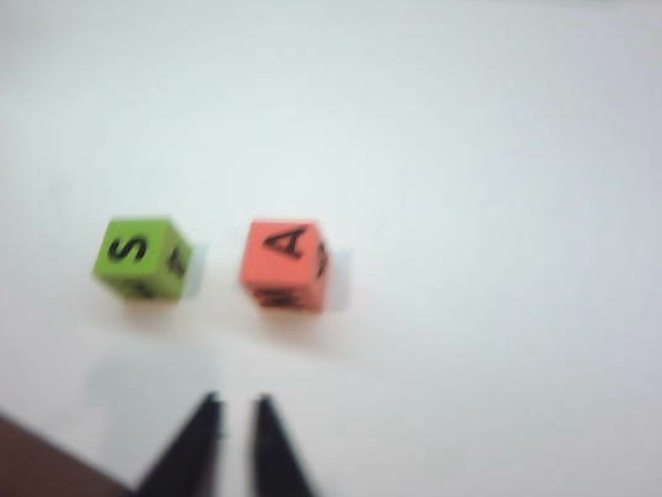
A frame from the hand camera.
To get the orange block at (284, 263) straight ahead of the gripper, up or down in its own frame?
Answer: down
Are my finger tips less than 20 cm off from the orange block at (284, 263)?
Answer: Nope
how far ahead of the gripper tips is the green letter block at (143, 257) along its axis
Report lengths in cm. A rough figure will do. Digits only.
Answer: 26
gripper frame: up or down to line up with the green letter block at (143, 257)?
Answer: down
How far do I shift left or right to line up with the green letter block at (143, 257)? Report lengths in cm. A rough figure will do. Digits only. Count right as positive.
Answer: -11
